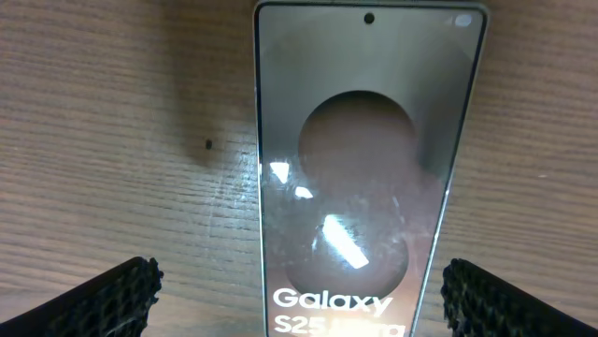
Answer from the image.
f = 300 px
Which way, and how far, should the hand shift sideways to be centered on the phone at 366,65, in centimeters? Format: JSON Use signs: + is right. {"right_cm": 2.4}
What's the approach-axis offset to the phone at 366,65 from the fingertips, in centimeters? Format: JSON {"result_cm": 4.1}
